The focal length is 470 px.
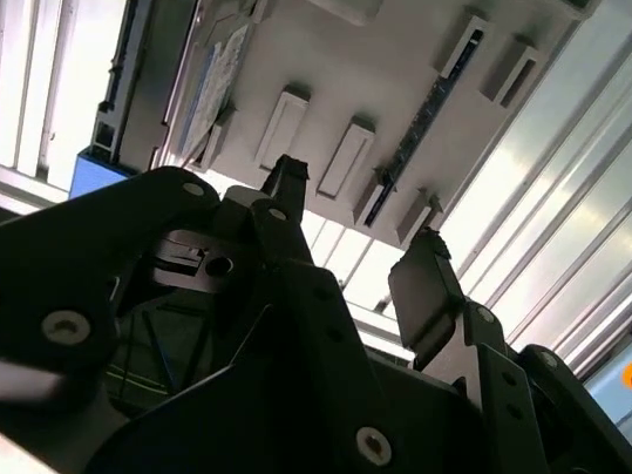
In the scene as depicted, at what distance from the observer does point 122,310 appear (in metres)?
0.090

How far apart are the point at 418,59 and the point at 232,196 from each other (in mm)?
210

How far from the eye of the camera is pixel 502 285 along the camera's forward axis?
1.223 ft

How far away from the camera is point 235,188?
12.3cm

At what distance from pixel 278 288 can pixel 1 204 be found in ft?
1.158

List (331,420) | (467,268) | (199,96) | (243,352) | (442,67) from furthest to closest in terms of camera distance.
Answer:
(467,268)
(442,67)
(199,96)
(243,352)
(331,420)

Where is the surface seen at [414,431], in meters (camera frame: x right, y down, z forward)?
(0.017, 0.033, 0.078)

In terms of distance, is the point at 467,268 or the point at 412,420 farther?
the point at 467,268

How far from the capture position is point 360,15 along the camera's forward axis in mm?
150

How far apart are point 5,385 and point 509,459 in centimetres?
7.2

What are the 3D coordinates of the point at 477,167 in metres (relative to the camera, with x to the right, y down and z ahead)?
(0.113, -0.049, 0.324)

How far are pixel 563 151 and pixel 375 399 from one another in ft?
1.005

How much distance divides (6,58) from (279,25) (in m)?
0.179

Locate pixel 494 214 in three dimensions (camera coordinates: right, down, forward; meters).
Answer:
(0.132, -0.017, 0.342)

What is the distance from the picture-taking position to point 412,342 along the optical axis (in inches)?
4.99

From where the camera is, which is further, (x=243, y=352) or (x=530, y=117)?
(x=530, y=117)

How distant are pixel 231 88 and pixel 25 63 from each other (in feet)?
0.452

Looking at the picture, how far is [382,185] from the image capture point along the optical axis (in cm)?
30.2

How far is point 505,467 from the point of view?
0.229 ft

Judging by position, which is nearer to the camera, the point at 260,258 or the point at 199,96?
the point at 260,258

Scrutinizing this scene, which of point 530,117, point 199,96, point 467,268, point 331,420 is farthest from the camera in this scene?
point 467,268

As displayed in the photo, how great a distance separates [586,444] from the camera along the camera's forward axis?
9.3 centimetres

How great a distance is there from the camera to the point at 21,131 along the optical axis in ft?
1.078
